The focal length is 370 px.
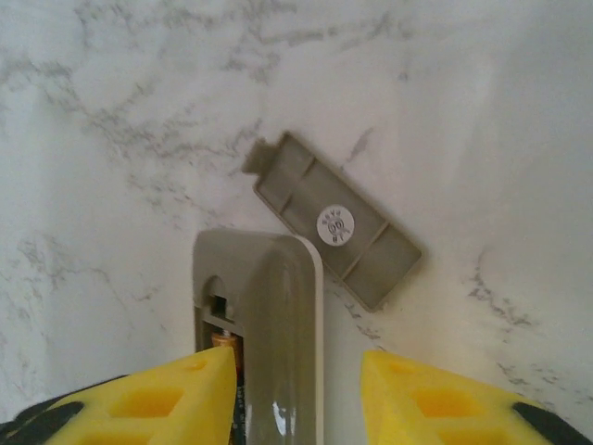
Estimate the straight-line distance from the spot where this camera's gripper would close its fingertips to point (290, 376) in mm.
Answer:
5

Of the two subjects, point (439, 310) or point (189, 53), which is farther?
point (189, 53)

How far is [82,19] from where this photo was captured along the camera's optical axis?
7.20 inches

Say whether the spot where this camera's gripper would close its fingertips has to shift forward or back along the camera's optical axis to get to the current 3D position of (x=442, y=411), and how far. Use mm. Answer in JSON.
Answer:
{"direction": "back", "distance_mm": 21}

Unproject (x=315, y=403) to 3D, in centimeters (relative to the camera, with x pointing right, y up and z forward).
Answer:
(0.5, -4.9, 10.0)

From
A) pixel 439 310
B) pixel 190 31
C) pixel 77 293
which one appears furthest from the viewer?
pixel 77 293

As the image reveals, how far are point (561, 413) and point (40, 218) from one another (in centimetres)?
27.9

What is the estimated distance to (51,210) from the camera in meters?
0.23

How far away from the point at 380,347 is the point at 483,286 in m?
0.03

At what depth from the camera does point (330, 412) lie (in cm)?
11.3

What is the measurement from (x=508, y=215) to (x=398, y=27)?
0.174ft

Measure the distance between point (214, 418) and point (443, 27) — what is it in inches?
3.93

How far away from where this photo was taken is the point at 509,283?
81mm

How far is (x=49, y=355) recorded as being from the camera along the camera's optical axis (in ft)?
0.81

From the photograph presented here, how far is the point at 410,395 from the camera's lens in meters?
0.07

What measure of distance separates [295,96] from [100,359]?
183 millimetres

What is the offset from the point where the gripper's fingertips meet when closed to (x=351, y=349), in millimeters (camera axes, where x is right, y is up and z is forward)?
(16, 0, 14)

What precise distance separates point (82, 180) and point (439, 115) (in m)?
0.19

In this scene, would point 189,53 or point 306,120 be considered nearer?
point 306,120

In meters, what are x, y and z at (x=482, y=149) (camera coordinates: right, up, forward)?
(0.042, 0.017, 0.082)

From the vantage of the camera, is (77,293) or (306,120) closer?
(306,120)

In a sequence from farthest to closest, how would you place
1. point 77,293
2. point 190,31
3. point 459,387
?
1. point 77,293
2. point 190,31
3. point 459,387

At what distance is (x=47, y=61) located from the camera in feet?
0.69

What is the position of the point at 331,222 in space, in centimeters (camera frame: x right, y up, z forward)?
(1.0, 0.1, 10.5)

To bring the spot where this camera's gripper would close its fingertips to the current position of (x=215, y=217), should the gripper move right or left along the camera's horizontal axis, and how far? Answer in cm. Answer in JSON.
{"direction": "left", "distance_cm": 3.1}

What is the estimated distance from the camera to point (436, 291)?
91mm

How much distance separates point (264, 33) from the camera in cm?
11.5
